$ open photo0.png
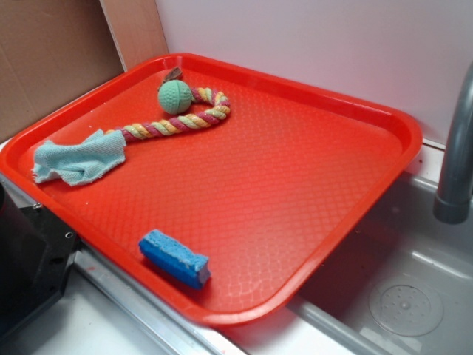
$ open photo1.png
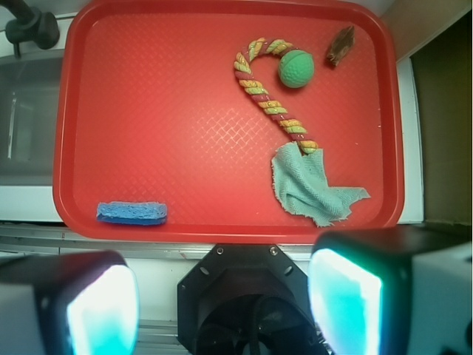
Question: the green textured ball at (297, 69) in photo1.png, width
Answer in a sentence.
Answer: The span of the green textured ball at (297, 69) in photo1.png from edge to edge is 41 mm.

